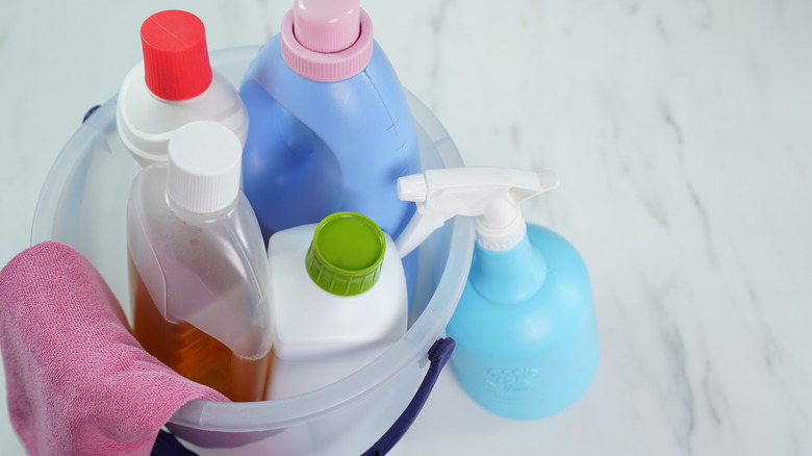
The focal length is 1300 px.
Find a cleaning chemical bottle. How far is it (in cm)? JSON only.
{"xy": [200, 264], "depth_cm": 74.5}
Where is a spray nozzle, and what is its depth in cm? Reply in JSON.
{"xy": [471, 201], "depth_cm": 81.4}
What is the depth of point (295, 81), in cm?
78.9
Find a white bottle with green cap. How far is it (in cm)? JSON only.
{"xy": [332, 300], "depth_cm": 77.2}
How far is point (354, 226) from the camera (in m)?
0.785
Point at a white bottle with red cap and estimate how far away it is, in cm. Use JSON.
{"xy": [174, 89], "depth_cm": 76.7}
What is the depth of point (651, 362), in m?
0.974
